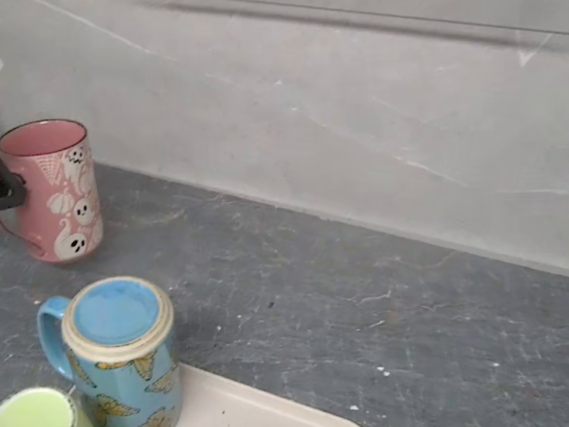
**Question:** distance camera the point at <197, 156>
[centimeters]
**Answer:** 75.7 centimeters

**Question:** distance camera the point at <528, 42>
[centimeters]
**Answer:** 57.6 centimeters

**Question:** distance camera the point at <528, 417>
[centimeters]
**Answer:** 47.3 centimeters

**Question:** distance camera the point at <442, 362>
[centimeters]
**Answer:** 51.7 centimeters

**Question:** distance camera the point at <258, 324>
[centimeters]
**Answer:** 53.7 centimeters

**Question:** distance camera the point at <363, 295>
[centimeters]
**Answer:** 58.3 centimeters

